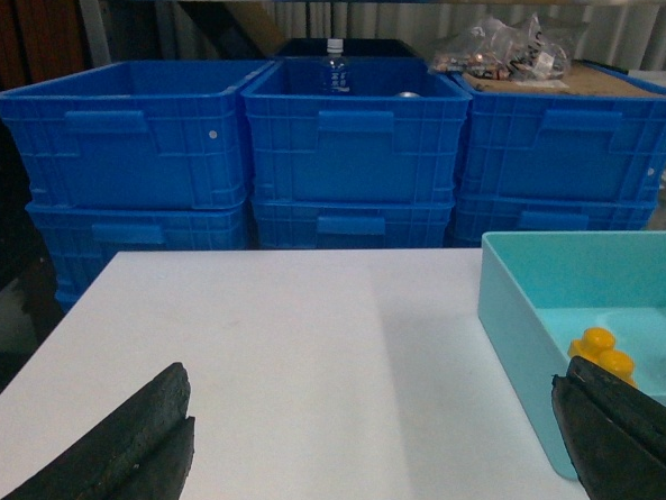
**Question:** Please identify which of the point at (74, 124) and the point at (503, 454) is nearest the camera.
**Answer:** The point at (503, 454).

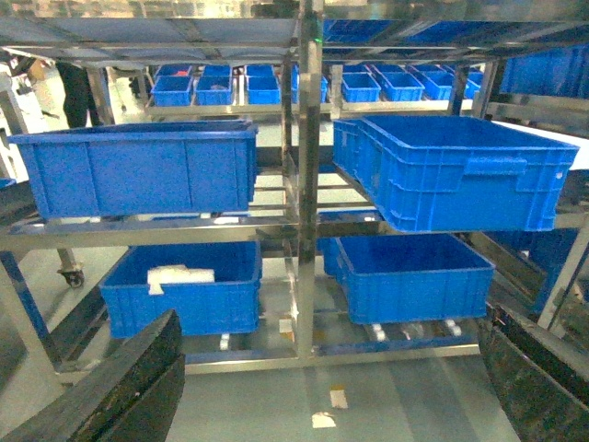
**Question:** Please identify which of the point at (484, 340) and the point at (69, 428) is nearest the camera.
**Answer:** The point at (69, 428).

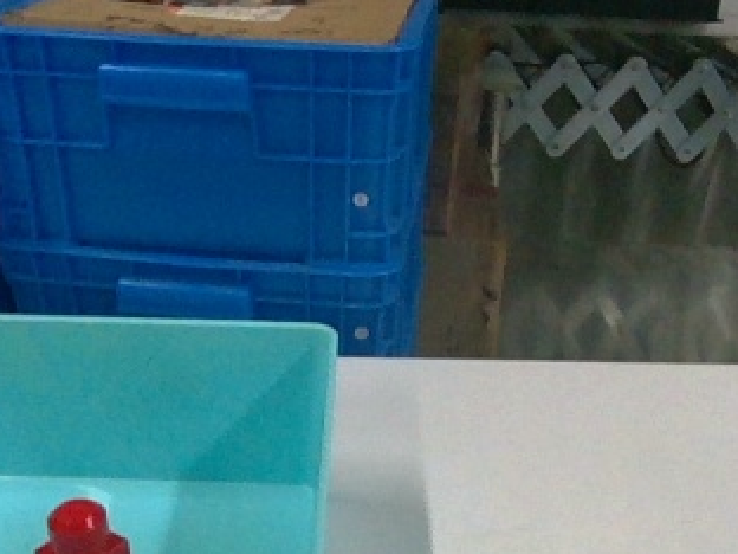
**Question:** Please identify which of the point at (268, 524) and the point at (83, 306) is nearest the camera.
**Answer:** The point at (268, 524).

